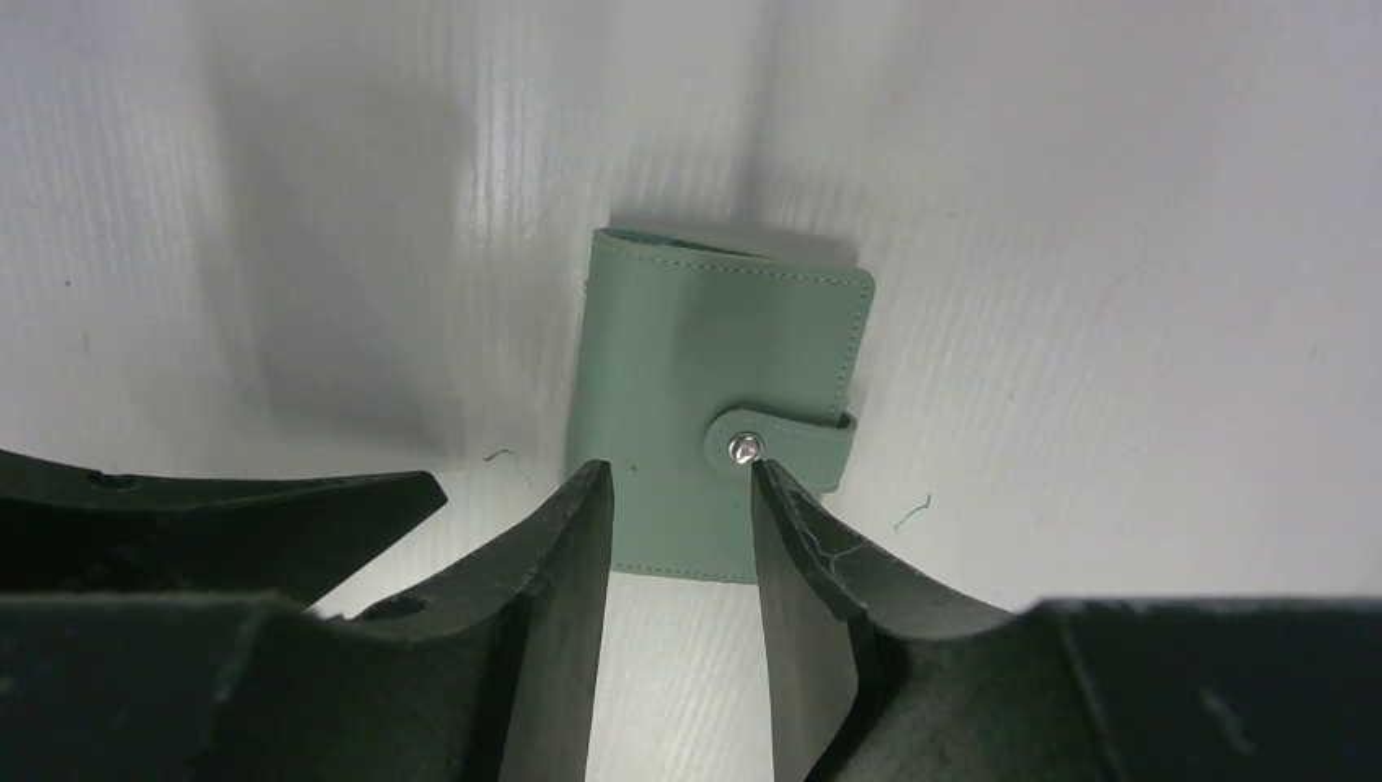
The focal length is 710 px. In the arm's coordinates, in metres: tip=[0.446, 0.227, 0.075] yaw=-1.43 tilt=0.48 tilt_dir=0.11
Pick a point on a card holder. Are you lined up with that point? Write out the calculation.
Card holder: at (722, 329)
Where the gripper would land: (678, 382)
Offset right in the image ~ 0.012 m
Offset up in the image ~ 0.015 m
Image right, in the arm's axes = (cos(yaw), sin(yaw)) = (cos(-1.43), sin(-1.43)) = (0.140, -0.990)
Image up, in the arm's axes = (-sin(yaw), cos(yaw)) = (0.990, 0.140)
Move = offset right * image right + offset up * image up = 0.012 * (0.140, -0.990) + 0.015 * (0.990, 0.140) = (0.017, -0.010) m
New position = tip + move = (0.446, 0.227) + (0.017, -0.010) = (0.463, 0.217) m
Length of the move = sqrt(0.017**2 + (-0.010)**2) = 0.01972 m
Lined up (within 0.02 m)? 0.01972 < 0.02, so yes
